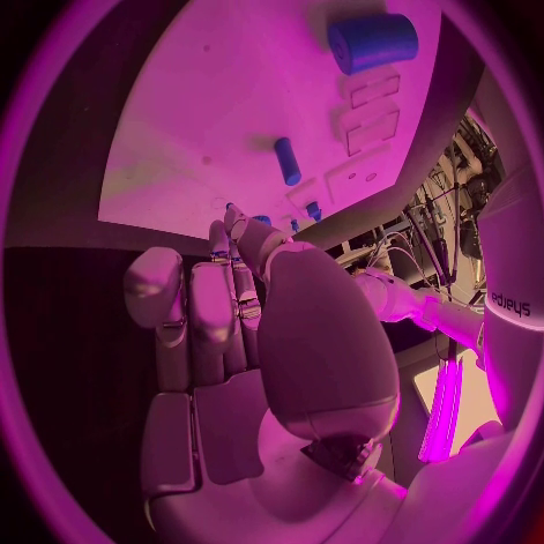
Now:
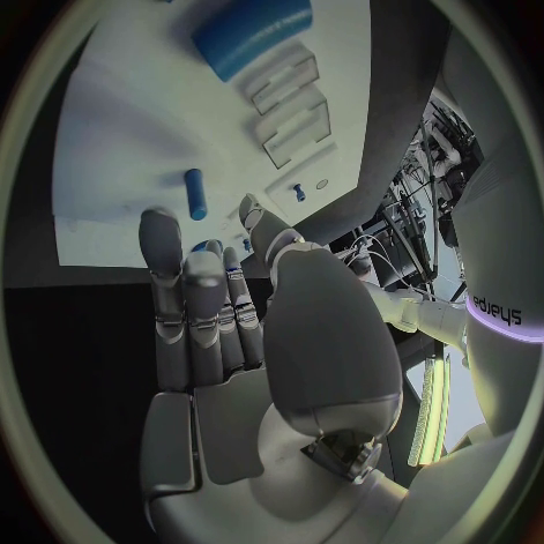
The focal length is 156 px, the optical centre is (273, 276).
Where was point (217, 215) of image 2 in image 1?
[280, 189]
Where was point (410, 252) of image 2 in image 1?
[432, 254]
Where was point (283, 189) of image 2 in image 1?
[342, 176]
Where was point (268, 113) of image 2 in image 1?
[357, 108]
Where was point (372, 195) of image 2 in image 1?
[404, 194]
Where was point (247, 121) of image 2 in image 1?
[334, 110]
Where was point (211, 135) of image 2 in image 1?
[306, 113]
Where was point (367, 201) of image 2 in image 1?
[399, 199]
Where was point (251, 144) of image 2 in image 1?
[331, 130]
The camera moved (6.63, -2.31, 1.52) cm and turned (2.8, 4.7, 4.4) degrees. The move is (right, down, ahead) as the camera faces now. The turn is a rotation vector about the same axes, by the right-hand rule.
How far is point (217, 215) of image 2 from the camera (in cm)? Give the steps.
In image 1: (280, 189)
Lens distortion: too large to triangulate
Depth by eye ≈ 21.2 cm
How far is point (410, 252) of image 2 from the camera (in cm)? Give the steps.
In image 1: (432, 254)
Lens distortion: too large to triangulate
Depth by eye ≈ 53.7 cm
